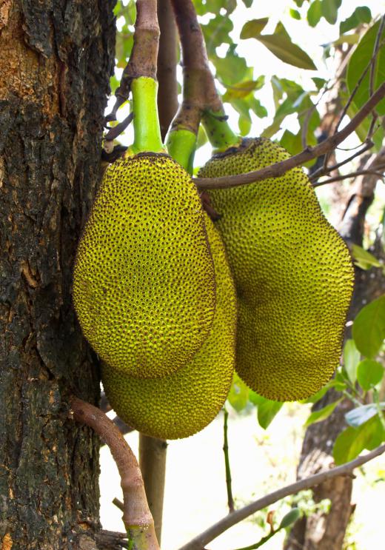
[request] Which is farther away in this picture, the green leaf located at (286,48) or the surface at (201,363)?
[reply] the green leaf located at (286,48)
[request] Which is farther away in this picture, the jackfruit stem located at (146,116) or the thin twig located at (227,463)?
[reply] the thin twig
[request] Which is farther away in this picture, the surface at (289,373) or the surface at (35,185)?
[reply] the surface at (289,373)
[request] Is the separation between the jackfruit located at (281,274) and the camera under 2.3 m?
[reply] yes
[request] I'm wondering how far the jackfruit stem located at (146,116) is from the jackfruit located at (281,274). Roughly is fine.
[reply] about 0.3 m
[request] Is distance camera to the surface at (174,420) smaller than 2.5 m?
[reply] yes
